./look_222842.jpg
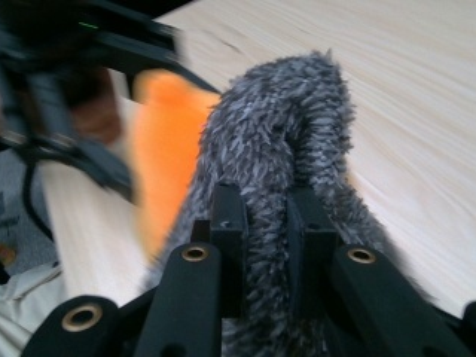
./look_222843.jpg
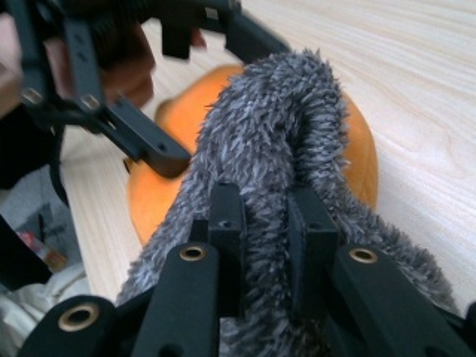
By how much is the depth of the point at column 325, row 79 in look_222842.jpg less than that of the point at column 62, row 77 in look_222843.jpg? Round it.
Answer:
6 cm
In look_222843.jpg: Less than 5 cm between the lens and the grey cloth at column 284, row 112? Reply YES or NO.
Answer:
NO
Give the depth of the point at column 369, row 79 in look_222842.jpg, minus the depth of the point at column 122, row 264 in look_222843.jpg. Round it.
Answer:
9 cm
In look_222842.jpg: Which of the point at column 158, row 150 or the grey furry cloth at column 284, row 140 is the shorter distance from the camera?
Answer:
The grey furry cloth at column 284, row 140
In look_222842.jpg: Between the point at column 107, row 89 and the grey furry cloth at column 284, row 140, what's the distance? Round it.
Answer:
Around 17 cm
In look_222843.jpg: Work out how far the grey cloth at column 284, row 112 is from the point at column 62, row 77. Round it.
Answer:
Around 12 cm
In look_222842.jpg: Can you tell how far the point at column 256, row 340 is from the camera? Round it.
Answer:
Around 8 cm
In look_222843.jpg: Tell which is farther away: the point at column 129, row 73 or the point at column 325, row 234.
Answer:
The point at column 129, row 73
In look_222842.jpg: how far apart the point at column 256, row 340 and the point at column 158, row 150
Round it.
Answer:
Around 9 cm
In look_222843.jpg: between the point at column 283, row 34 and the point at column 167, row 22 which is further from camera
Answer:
The point at column 283, row 34
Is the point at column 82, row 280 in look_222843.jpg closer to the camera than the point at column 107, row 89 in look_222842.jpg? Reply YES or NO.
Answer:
NO
